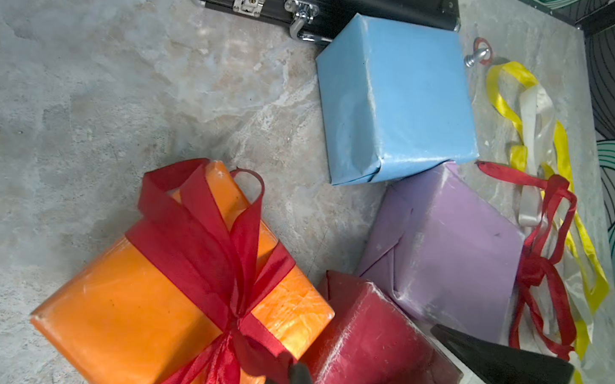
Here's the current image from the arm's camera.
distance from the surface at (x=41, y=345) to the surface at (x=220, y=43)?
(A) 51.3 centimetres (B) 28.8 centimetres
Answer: B
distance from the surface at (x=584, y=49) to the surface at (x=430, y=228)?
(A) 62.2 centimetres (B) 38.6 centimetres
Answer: A
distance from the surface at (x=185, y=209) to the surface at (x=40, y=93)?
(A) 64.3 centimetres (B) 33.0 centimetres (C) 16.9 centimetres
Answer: C
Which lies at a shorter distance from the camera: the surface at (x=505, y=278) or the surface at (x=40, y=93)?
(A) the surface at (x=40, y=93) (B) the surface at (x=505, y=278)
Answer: A
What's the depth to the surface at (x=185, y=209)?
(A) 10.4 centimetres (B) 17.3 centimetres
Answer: B
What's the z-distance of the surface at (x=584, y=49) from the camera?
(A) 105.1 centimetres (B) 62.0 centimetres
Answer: B
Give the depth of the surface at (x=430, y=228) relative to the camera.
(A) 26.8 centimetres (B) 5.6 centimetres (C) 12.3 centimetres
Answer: A
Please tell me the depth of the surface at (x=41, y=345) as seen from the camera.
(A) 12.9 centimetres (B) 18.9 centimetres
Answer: B
